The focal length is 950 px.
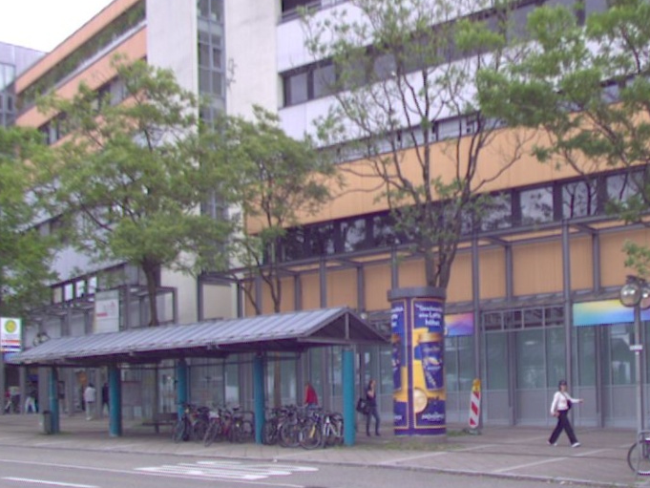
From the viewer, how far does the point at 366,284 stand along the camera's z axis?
3754cm

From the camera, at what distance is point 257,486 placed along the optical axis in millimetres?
18141

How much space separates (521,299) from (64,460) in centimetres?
1614

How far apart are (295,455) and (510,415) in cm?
1071

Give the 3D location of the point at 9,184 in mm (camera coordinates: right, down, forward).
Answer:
(-11303, -1969, 36317)

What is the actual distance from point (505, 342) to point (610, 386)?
14.3 ft

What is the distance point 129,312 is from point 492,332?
56.0 feet

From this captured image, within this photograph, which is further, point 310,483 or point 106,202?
point 106,202

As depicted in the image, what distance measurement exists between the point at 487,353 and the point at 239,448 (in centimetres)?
1068

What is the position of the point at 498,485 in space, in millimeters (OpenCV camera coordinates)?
(3259, 4362, 17240)

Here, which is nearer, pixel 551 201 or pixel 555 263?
pixel 555 263

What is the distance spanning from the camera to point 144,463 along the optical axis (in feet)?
78.6

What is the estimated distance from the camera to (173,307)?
44.0 metres

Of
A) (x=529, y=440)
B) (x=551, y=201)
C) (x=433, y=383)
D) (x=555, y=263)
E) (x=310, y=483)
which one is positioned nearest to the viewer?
(x=310, y=483)

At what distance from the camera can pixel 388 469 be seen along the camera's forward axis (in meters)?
20.6

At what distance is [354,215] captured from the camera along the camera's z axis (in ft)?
126

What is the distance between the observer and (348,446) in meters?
25.3

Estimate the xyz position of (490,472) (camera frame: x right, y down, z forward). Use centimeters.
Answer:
(338, 450, 1889)

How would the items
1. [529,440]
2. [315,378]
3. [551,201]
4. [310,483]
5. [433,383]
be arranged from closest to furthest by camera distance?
1. [310,483]
2. [433,383]
3. [529,440]
4. [551,201]
5. [315,378]

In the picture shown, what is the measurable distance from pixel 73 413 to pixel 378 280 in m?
18.7

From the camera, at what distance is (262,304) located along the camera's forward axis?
40993 mm

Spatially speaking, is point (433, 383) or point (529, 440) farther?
point (529, 440)

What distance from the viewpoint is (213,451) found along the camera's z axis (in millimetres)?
26556
